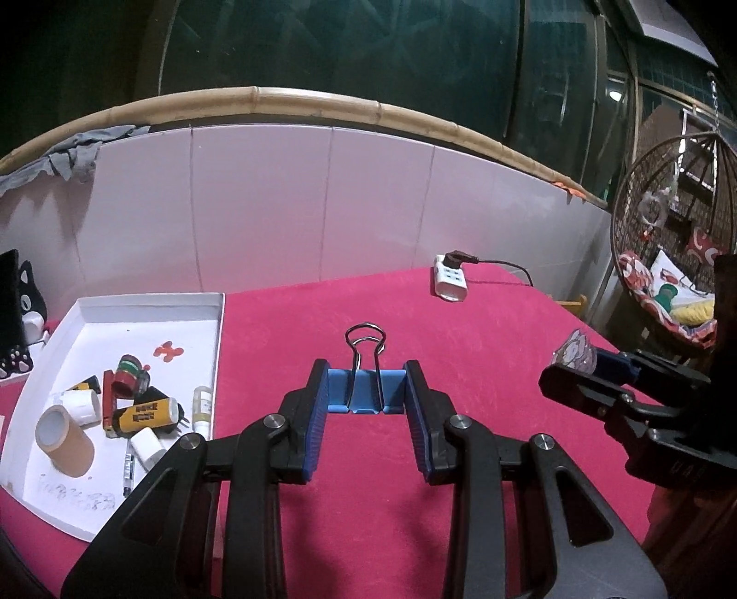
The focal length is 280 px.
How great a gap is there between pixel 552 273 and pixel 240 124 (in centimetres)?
117.2

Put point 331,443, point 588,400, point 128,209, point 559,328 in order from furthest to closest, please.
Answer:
point 559,328 > point 128,209 > point 331,443 > point 588,400

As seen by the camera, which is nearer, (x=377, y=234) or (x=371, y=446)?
(x=371, y=446)

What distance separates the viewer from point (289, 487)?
186mm

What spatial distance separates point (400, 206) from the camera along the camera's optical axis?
47.5 centimetres

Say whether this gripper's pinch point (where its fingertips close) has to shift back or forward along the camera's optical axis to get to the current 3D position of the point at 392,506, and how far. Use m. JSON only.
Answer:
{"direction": "forward", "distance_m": 0.053}

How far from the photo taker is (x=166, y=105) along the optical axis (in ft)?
0.784

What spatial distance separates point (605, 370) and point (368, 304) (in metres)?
0.337

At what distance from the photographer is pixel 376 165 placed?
41.3cm

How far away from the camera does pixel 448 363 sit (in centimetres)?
33.9

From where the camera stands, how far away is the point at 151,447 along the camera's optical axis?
155 mm

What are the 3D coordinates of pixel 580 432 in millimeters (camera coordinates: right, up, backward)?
(261, -160, -243)

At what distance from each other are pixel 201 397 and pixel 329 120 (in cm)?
41.5

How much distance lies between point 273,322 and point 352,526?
265mm

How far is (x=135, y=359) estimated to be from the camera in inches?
8.85

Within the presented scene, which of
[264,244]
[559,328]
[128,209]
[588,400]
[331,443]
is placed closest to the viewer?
[588,400]

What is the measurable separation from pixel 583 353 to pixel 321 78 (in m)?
0.645

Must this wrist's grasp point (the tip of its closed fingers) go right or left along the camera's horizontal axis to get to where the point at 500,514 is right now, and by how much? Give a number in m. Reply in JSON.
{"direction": "right", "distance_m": 0.028}

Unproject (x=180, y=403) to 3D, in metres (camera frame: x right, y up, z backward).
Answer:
(-0.183, -0.101, -0.226)

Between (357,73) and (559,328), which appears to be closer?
(559,328)

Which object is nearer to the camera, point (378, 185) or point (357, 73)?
point (378, 185)

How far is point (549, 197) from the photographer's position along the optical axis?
70.9 centimetres

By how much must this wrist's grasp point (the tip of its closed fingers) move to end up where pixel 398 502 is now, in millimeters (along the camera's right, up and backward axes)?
(27, -128, -56)

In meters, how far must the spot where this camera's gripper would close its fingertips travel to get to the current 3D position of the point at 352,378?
0.020

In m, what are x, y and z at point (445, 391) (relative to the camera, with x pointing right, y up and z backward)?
(0.091, -0.101, -0.298)

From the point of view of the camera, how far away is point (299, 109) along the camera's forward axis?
0.343 metres

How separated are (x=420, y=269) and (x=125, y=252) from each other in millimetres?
518
